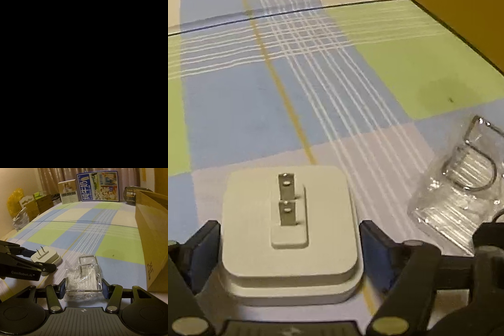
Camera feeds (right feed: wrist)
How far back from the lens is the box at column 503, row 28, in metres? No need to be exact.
Looks like 0.25 m.

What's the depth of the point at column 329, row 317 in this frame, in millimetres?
The depth is 141 mm.

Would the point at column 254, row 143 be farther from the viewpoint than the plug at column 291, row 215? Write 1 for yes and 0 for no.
1

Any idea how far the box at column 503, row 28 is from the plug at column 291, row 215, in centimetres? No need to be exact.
Approximately 24 cm.

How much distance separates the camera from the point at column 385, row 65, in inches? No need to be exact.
Looks like 10 in.

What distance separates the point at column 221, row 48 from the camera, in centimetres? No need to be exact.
I'd say 26 cm.

